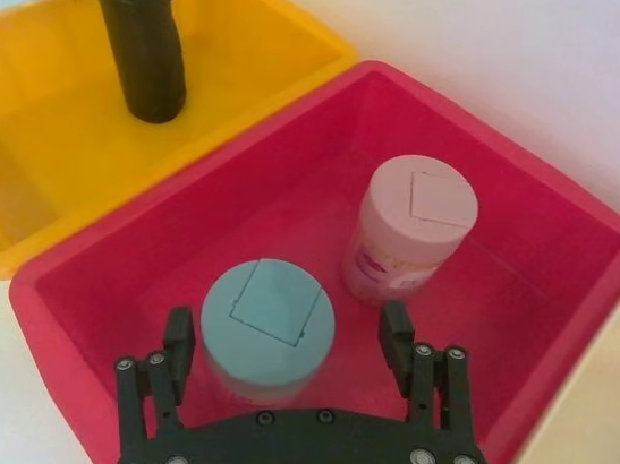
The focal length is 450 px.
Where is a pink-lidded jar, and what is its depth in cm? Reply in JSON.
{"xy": [410, 228], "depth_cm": 19.8}
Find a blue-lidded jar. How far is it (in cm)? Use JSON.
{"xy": [268, 325], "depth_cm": 16.6}
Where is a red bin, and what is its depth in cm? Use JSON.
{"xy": [537, 228], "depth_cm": 25.3}
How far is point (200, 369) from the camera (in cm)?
23.4
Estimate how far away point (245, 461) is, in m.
0.10
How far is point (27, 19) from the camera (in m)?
0.30
